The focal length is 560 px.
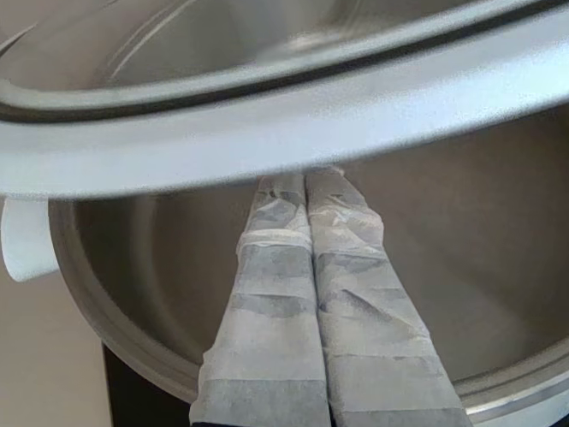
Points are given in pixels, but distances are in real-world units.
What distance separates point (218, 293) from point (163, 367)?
126 millimetres

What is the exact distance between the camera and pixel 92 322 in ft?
0.797

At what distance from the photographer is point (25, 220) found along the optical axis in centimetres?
30.6

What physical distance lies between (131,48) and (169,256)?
0.445ft

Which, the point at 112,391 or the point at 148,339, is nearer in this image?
the point at 148,339

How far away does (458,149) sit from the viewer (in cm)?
36.1

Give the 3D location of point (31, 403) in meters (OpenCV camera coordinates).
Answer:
(-0.165, 0.123, 0.351)

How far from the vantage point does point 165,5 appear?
368 millimetres

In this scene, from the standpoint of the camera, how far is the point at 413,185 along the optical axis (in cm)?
35.8

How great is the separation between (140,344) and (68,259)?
0.066m

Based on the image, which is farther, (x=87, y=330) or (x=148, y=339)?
(x=87, y=330)

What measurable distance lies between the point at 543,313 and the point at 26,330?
1.089 feet

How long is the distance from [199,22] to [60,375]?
0.830ft

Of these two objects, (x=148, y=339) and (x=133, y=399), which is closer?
(x=148, y=339)

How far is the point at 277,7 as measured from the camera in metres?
0.387

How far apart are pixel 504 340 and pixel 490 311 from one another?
0.68 inches

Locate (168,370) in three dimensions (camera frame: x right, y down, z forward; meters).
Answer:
(-0.047, 0.064, 0.222)

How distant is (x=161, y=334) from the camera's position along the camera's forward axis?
30.5 cm

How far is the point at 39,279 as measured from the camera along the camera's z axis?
409 mm

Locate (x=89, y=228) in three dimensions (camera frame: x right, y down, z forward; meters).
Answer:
(-0.105, 0.008, 0.295)

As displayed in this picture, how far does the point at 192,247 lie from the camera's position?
36.7 cm
